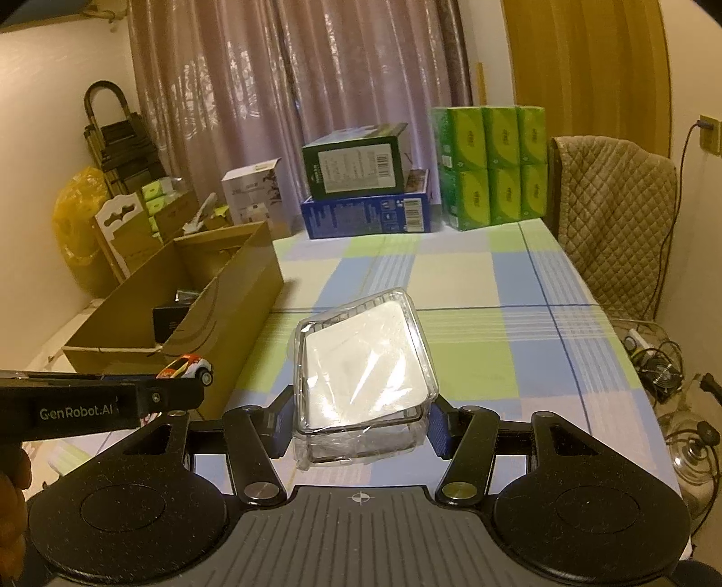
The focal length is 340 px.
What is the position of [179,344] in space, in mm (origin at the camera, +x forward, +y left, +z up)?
(310, 186, -33)

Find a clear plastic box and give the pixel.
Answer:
(363, 366)

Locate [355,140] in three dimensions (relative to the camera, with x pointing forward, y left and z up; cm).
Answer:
(61.2, 1.1, 34.3)

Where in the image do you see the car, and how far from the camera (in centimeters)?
(187, 367), 18.8 centimeters

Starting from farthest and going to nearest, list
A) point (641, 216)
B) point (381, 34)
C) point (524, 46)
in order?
point (381, 34) → point (641, 216) → point (524, 46)

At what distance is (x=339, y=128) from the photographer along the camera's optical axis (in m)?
1.515

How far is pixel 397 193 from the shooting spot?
0.668 m

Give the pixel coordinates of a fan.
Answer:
[664, 375]

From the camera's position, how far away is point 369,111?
4.802ft

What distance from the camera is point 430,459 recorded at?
29.5 cm

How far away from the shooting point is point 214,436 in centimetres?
8.4

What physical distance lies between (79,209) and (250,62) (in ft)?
3.706

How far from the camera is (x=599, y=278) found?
76.9 cm

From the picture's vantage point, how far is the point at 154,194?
1.365 meters

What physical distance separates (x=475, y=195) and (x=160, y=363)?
0.638 m

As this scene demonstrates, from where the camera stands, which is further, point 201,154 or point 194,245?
point 201,154

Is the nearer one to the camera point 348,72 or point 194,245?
point 194,245

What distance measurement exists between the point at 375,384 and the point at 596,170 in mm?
859

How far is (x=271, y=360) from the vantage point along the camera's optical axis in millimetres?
453

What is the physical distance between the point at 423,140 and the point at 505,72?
33.87 inches
